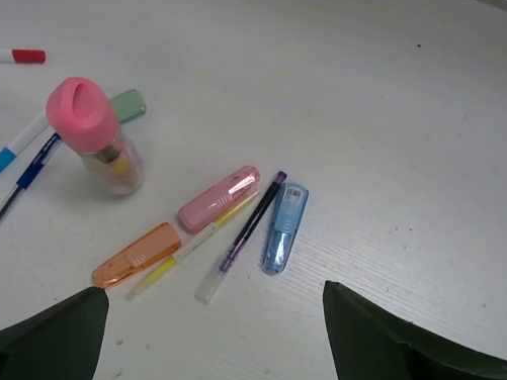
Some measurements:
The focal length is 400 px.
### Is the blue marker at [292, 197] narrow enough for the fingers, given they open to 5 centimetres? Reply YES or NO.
YES

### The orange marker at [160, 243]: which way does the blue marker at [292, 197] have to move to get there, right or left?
left

